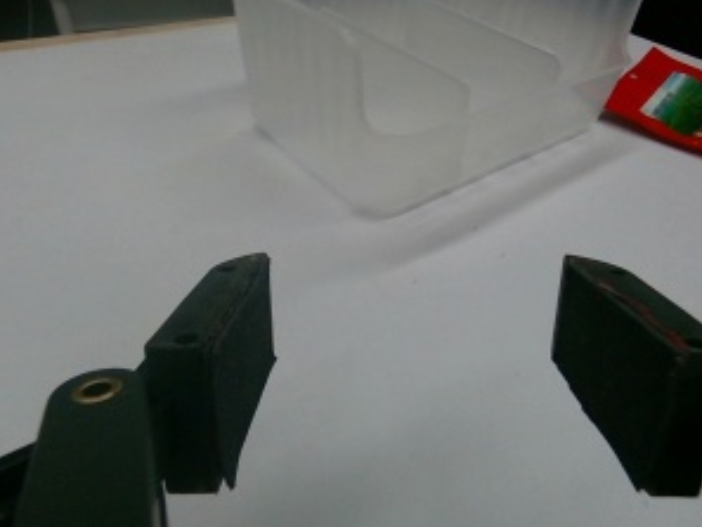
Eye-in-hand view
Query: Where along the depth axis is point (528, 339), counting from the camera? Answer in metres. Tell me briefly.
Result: From where the picture was taken, point (528, 339) is about 0.215 m away.
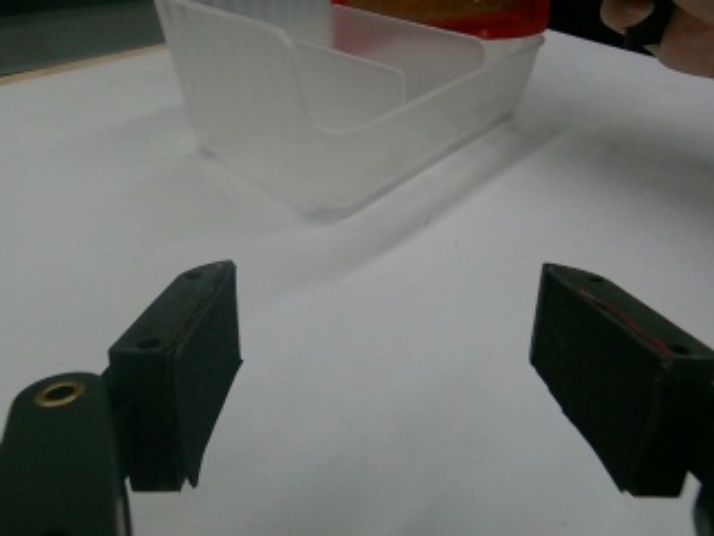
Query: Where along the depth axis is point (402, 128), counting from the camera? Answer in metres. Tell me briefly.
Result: From where the picture was taken, point (402, 128) is about 0.247 m away.
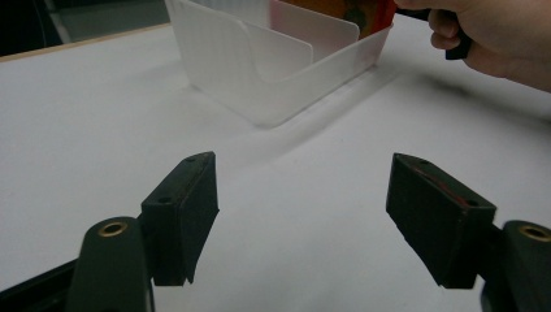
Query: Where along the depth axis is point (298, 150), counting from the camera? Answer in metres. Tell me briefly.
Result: From where the picture was taken, point (298, 150) is about 0.238 m away.
